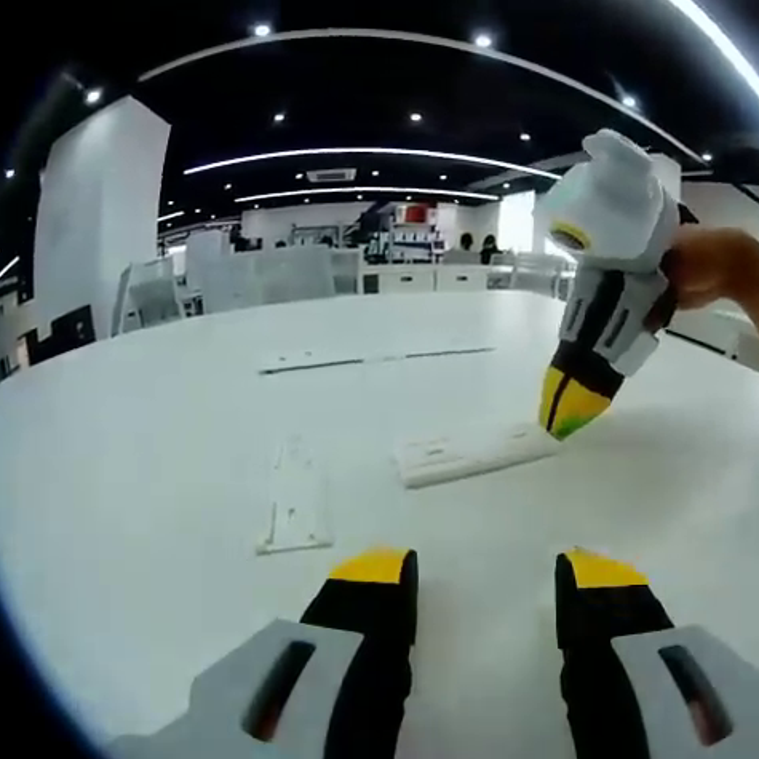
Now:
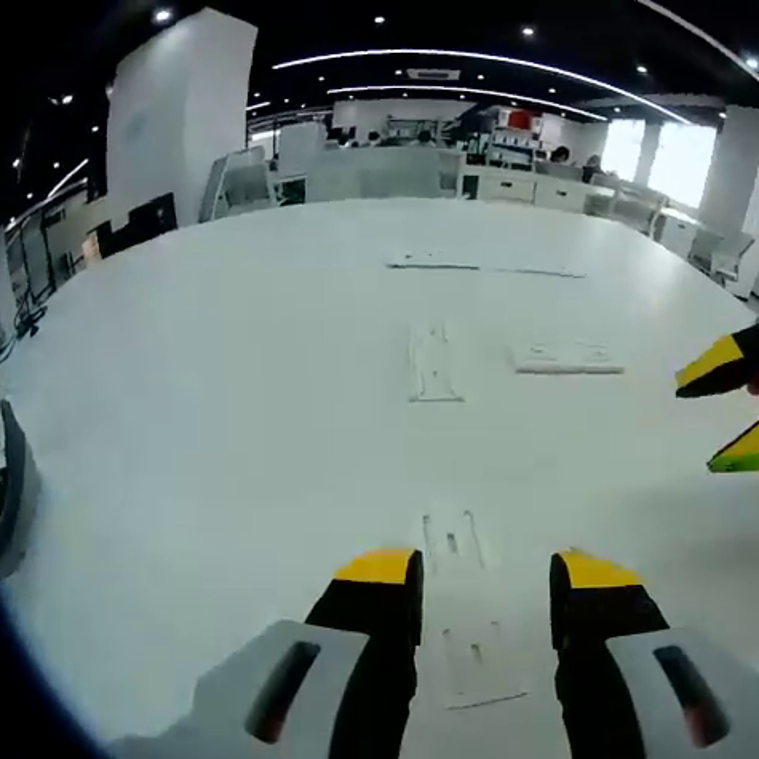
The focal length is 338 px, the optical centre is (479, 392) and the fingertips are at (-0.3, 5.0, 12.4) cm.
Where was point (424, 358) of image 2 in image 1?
[278, 492]
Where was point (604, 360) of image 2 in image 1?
[524, 444]
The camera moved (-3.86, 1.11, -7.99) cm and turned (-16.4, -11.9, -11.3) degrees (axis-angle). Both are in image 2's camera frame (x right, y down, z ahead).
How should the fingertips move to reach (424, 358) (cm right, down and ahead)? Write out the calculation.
Match in image 1: (278, 492)
Lens distortion: too large to triangulate
Depth ≈ 27.9 cm
Right of the camera = (x − centre x) × depth / focal length = (424 − 479) × 27.9 / 338 = -4.5 cm
Down from the camera = (y − centre y) × depth / focal length = (358 − 392) × 27.9 / 338 = -2.8 cm
From the fingertips = (right, down, depth) − fingertips = (-4.5, -2.8, 27.9) − (-0.3, 5.0, 12.4) = (-4.2, -7.8, 15.5) cm
Would the fingertips close on that exact spot? no
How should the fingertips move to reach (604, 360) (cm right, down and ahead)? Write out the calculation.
Match in image 1: (524, 444)
Lens distortion: small
Without the rotation = (524, 444) rotated by (16.4, 11.9, 11.3) degrees = (596, 362)
Shift in x = 596 − 604 = -8 px, too small to triangulate
Depth ≈ 30.7 cm
Right of the camera ≈ 12.0 cm
Down from the camera ≈ -3.1 cm
From the fingertips = (right, down, depth) − fingertips = (12.0, -3.1, 30.7) − (-0.3, 5.0, 12.4) = (12.3, -8.1, 18.3) cm
Would the fingertips close on that exact spot? no
